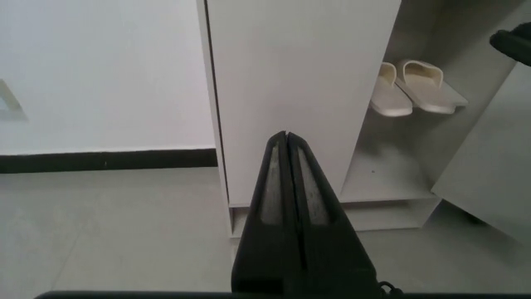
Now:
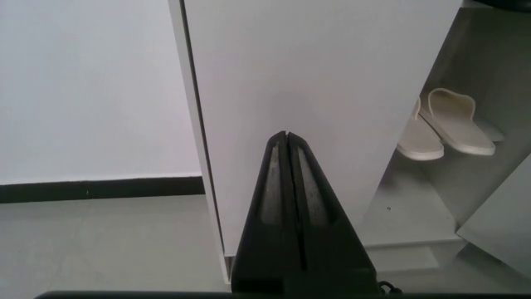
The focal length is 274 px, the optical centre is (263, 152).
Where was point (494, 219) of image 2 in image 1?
[459, 172]
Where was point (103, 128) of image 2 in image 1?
[122, 102]
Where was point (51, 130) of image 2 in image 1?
[76, 104]
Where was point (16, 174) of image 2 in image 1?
[42, 146]
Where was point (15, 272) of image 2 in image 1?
[45, 229]
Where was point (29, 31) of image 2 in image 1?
[64, 13]
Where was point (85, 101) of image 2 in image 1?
[108, 77]
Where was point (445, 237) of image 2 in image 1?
[422, 195]
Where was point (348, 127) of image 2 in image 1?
[330, 81]
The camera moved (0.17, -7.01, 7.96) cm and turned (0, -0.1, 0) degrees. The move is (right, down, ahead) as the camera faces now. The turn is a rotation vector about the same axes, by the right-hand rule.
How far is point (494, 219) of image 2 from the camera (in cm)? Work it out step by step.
Match in image 1: (459, 172)
Lens distortion: small
Without the rotation = (459, 172) rotated by (0, 0.1, 0) degrees = (460, 172)
Disparity in y = 172 − 219 = -47 px
Pixels from centre = 172 − 152 = 20 px
Depth = (focal length × move down − pixels from centre × move ahead) / disparity = (274 × (-7.01) − 20 × 7.96) / (-47) = (-1920.74 − 159.2) / (-47) = -2079.94 / (-47) = 44.3 cm
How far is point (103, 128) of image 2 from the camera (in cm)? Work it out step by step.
Match in image 1: (122, 102)
Lens distortion: small
Without the rotation = (122, 102) rotated by (0, 0.1, 0) degrees = (123, 102)
Disparity in y = 102 − 128 = -26 px
Pixels from centre = 102 − 152 = -50 px
Depth = (focal length × move down − pixels from centre × move ahead) / disparity = (274 × (-7.01) − (-50) × 7.96) / (-26) = (-1920.74 − (-398)) / (-26) = -1522.74 / (-26) = 58.6 cm
